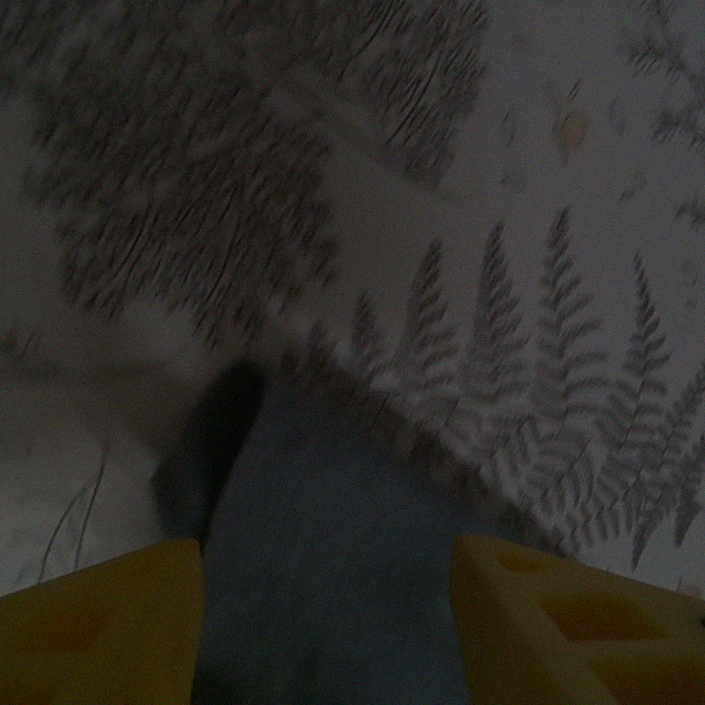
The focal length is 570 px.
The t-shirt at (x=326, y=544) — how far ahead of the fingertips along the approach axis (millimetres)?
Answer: 26 mm.
